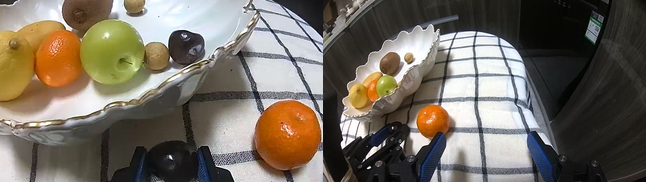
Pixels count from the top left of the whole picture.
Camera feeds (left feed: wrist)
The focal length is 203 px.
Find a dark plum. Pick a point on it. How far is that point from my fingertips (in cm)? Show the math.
Where the fingertips would meet: at (171, 153), depth ≈ 13.1 cm
Dark plum: at (173, 167), depth ≈ 10.7 cm
Ahead = object depth - fingertip depth = 10.7 - 13.1 = -2.4 cm
Right of the fingertips ≈ 0.1 cm
Down from the fingertips ≈ 0.1 cm
Distance = √(ahead² + right² + down²) = √((-2.4)² + 0.1² + 0.1²) = 2.4 cm
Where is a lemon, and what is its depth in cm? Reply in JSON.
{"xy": [3, 65], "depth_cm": 9.9}
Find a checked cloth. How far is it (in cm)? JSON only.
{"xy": [273, 75], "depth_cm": 17.4}
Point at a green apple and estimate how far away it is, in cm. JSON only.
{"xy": [112, 52], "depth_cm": 12.8}
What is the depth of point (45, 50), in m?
0.130
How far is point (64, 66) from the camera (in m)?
0.136
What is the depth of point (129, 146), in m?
0.134
